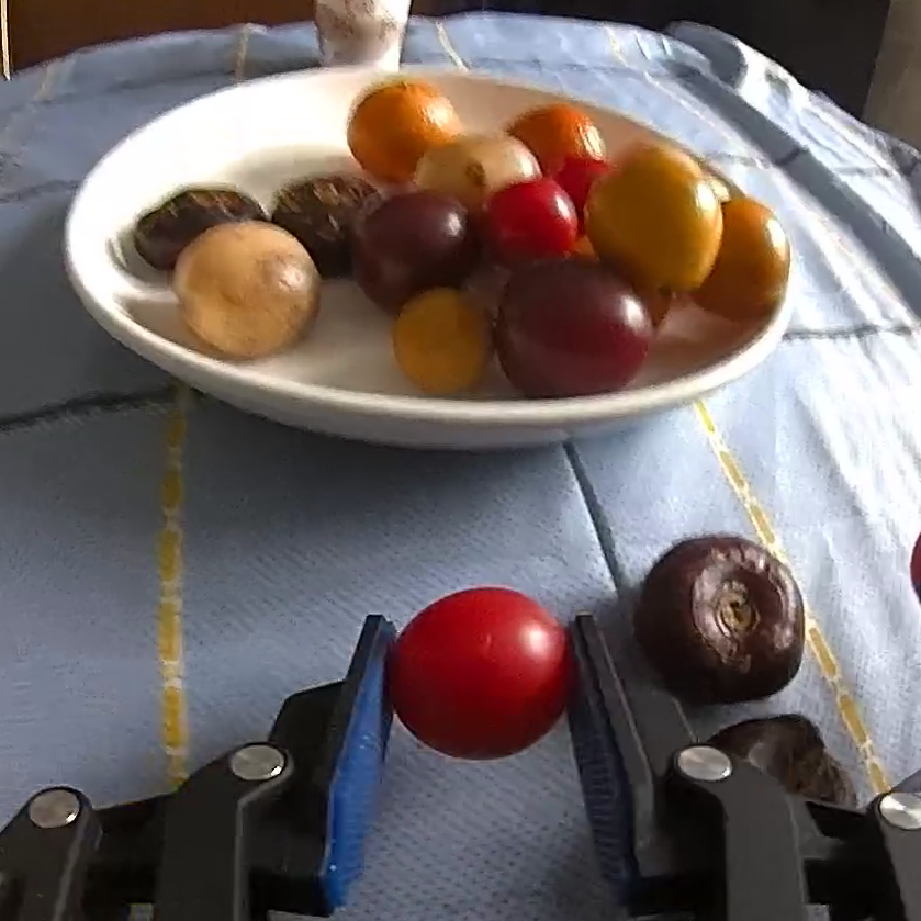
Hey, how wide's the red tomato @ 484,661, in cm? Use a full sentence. The real width of the red tomato @ 484,661 is roughly 3.2 centimeters.
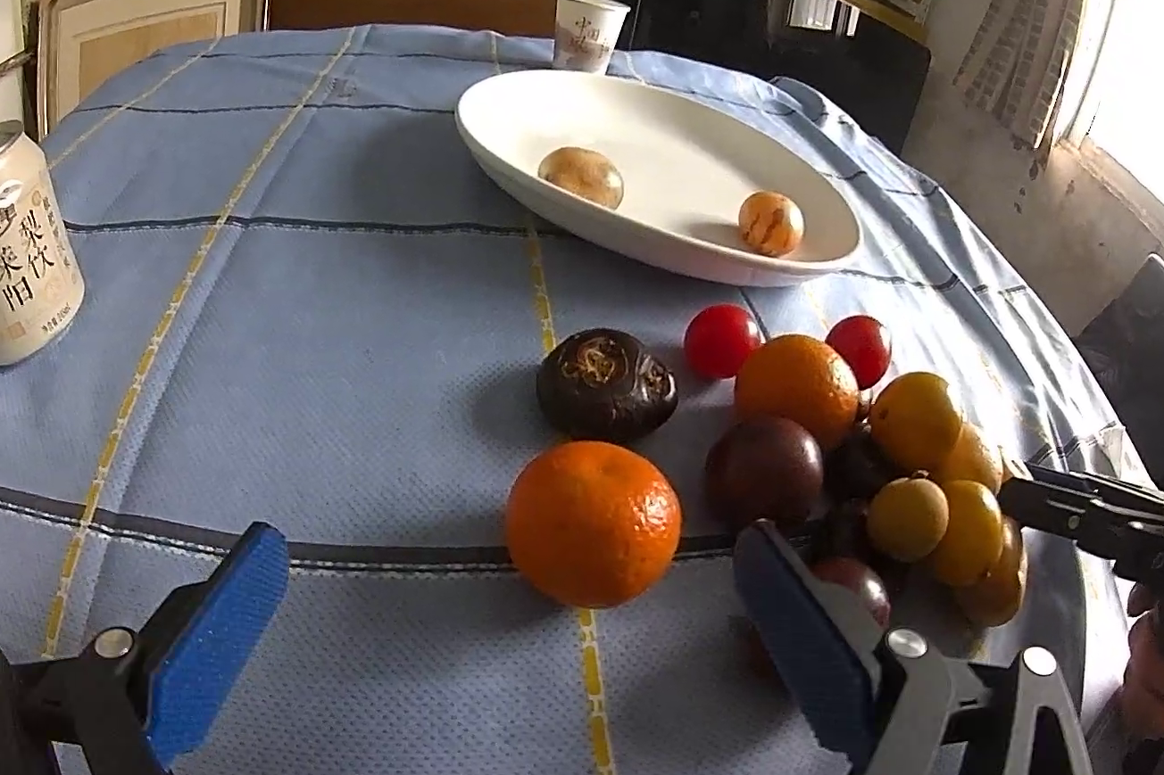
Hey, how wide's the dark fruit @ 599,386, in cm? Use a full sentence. The real width of the dark fruit @ 599,386 is roughly 4.3 centimeters.
